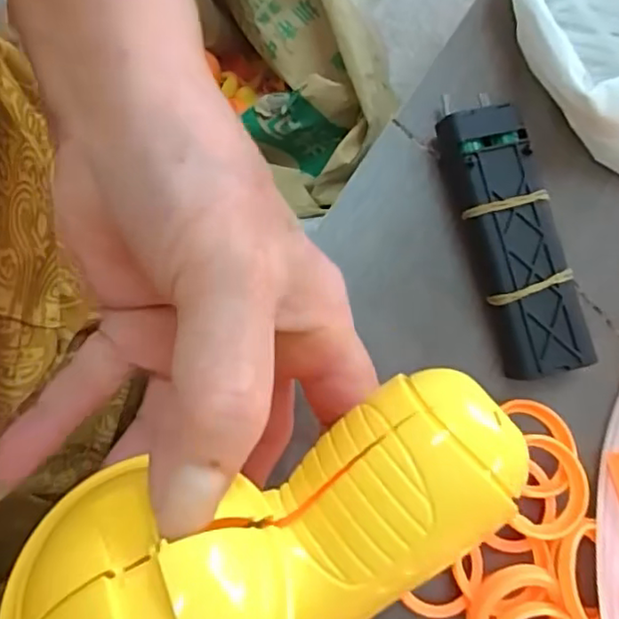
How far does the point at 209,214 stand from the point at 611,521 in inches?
8.01

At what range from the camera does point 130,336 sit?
17.1 centimetres

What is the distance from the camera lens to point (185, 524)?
0.121 m

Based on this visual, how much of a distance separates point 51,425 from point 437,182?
183 millimetres

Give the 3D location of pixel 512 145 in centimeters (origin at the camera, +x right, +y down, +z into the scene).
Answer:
(8.1, -6.8, 24.3)

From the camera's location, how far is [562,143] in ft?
0.885

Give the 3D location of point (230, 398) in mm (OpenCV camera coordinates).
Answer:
(-15, 16, 116)

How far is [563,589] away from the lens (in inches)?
9.19

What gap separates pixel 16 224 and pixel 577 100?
8.60 inches

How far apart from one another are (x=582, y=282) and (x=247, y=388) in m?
0.194

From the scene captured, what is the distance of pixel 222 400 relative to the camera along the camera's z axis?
4.56 inches

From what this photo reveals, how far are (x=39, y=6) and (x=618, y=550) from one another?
26.4 cm

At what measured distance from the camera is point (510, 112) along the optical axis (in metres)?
0.243

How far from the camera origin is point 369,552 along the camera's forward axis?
0.444ft

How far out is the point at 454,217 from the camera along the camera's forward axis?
0.260 m

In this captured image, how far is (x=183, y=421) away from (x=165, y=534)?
22 mm

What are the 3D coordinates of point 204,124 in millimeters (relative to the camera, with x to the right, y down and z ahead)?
(-24, -42, 130)

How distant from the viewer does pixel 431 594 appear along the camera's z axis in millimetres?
242
